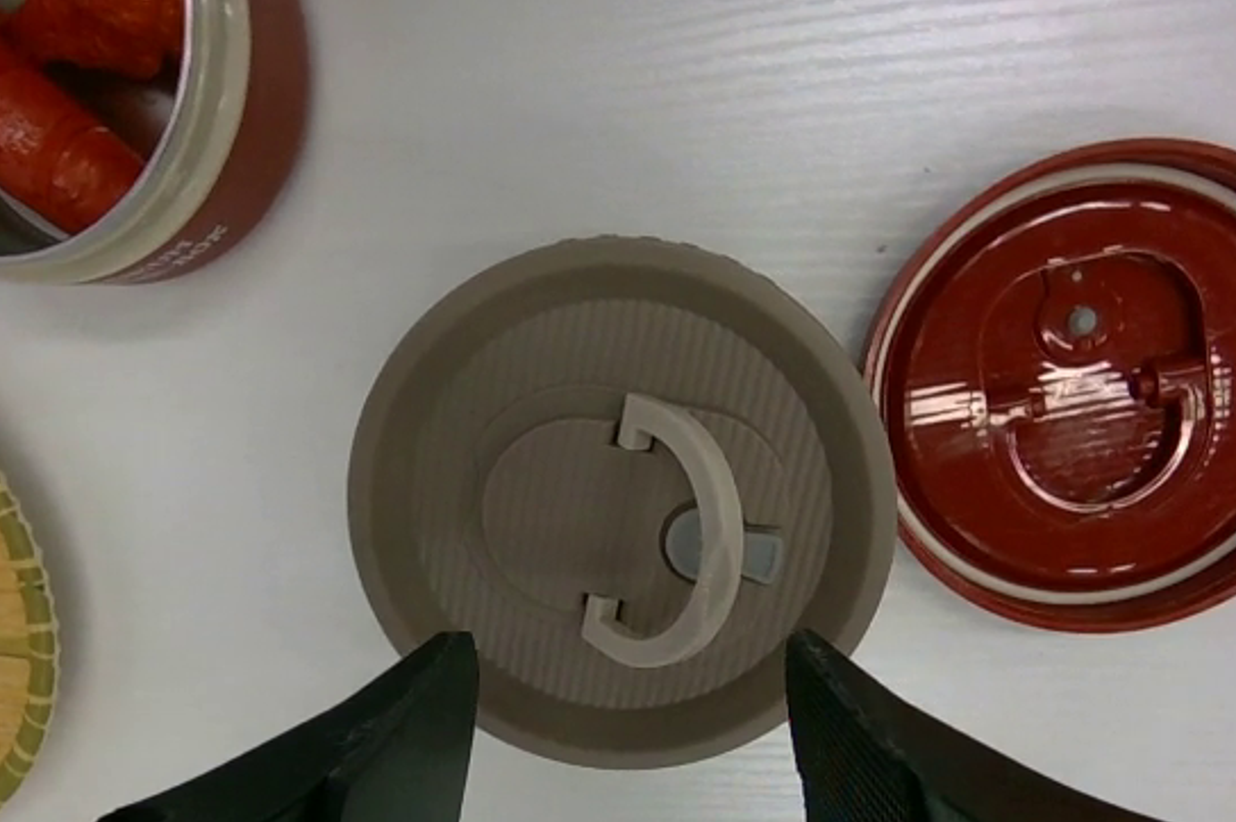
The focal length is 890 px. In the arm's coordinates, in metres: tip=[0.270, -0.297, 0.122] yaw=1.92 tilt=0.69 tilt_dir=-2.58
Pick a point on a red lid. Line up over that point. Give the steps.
Red lid: pixel (1098, 364)
Going straight down, the gripper lands at: (659, 594)
Gap right in the image ≈ 0.101 m
Gap up in the image ≈ 0.047 m
Image right, in the arm's axes = (cos(yaw), sin(yaw)) = (cos(1.92), sin(1.92)) = (-0.342, 0.940)
Image up, in the arm's axes = (-sin(yaw), cos(yaw)) = (-0.940, -0.342)
Move = gap right × image right + gap up × image up = 0.101 × (-0.342, 0.940) + 0.047 × (-0.940, -0.342) = (-0.079, 0.079) m
Goal = tip + move = (0.270, -0.297) + (-0.079, 0.079) = (0.191, -0.218) m
Length of the move = √((-0.079)² + 0.079²) = 0.112 m
Lined up already (within 0.02 m)? 0.112 ≥ 0.02, so no
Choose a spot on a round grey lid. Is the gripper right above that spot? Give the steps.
Round grey lid: pixel (623, 473)
Going straight down, the gripper lands at: (659, 594)
Gap right in the image ≈ -0.007 m
Gap up in the image ≈ 0.025 m
Image right, in the arm's axes = (cos(yaw), sin(yaw)) = (cos(1.92), sin(1.92)) = (-0.342, 0.940)
Image up, in the arm's axes = (-sin(yaw), cos(yaw)) = (-0.940, -0.342)
Move = gap right × image right + gap up × image up = -0.007 × (-0.342, 0.940) + 0.025 × (-0.940, -0.342) = (-0.021, -0.015) m
Goal = tip + move = (0.270, -0.297) + (-0.021, -0.015) = (0.249, -0.312) m
Length of the move = √((-0.021)² + (-0.015)²) = 0.026 m
Lined up (within 0.02 m)? 0.026 ≥ 0.02, so no
